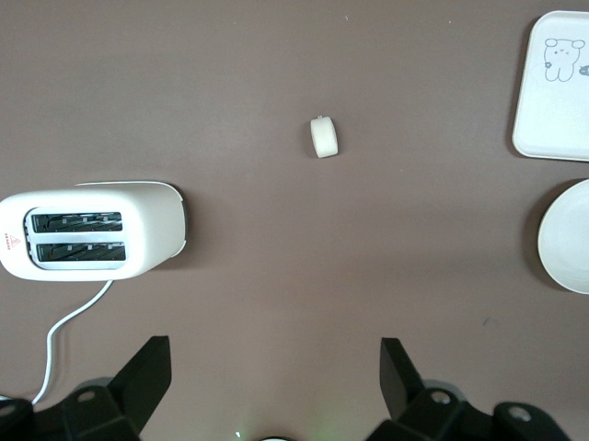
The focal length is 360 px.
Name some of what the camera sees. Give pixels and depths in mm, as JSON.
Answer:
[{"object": "tray", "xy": [558, 86], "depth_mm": 567}, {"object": "plate", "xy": [565, 240], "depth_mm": 605}]

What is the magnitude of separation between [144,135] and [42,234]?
225 millimetres

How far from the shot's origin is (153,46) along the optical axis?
587mm

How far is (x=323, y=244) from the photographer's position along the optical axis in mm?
629

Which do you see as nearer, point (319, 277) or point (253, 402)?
point (319, 277)

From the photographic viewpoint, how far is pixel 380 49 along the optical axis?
57.3 centimetres

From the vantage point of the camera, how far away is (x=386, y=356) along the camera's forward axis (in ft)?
0.454

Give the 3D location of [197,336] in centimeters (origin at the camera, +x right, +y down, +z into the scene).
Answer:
(-18.8, 21.1, 66.7)

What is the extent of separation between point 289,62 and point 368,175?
0.748 ft

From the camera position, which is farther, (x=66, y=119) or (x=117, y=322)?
(x=117, y=322)

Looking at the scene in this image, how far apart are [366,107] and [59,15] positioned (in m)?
0.530

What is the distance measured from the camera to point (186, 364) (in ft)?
2.223

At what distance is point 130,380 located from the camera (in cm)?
11.7

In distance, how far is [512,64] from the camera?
0.568 m

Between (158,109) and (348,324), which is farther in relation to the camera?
(348,324)

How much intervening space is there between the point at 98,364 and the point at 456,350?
67.8 cm

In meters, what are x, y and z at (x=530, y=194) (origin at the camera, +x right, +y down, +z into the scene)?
(0.395, -0.051, 0.600)

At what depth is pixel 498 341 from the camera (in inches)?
25.31
